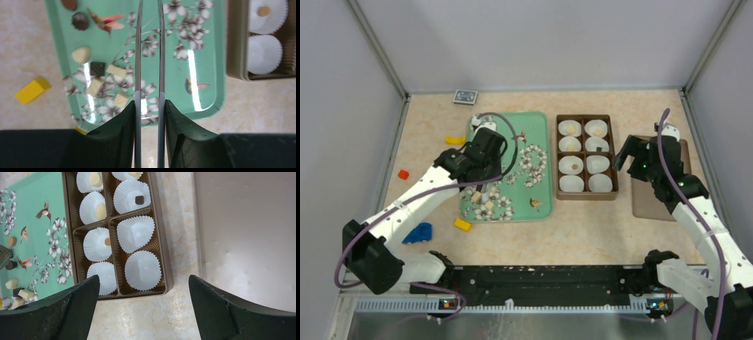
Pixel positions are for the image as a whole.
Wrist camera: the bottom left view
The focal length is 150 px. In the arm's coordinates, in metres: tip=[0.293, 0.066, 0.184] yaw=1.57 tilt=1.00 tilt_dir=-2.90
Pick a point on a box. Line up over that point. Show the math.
Box: pixel (168, 277)
Spot straight below the gripper: (170, 274)
Offset right in the picture ~ -0.003 m
Offset up in the picture ~ -0.006 m
Picture right, in the arm's axes = (cos(yaw), sin(yaw)) = (cos(1.57), sin(1.57)) = (0.001, 1.000)
Picture up, in the arm's axes = (-sin(yaw), cos(yaw)) = (-1.000, 0.001)
Move = offset right * picture right + offset up * picture up = -0.003 * (0.001, 1.000) + (-0.006) * (-1.000, 0.001) = (0.006, -0.003) m
Target = tip + move = (0.293, 0.066) + (0.006, -0.003) = (0.299, 0.063) m
Distance to move = sqrt(0.006**2 + (-0.003)**2) = 0.007 m
Lined up before moving (within 0.02 m)? 0.007 < 0.02, so yes
